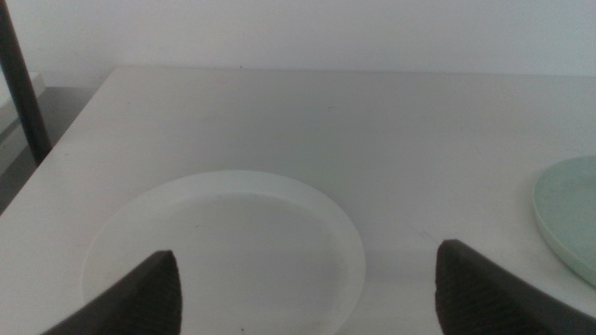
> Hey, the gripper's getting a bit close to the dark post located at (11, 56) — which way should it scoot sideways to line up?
left
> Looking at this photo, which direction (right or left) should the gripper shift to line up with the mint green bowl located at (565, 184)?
right
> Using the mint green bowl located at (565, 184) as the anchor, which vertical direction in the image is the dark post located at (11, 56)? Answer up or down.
up
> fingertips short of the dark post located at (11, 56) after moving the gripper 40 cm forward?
no
